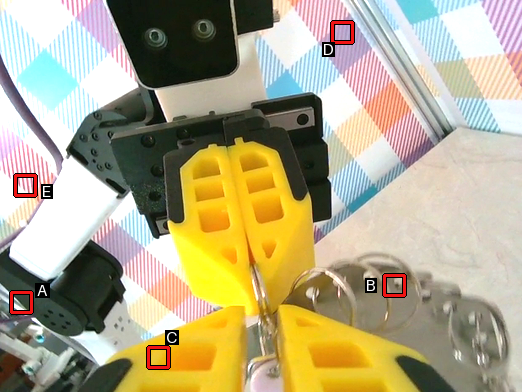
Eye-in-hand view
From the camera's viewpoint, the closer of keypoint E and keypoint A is keypoint A.
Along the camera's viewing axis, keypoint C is 66 millimetres out.
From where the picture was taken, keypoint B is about 106 millimetres away.
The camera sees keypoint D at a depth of 713 millimetres.
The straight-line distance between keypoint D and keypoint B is 728 millimetres.
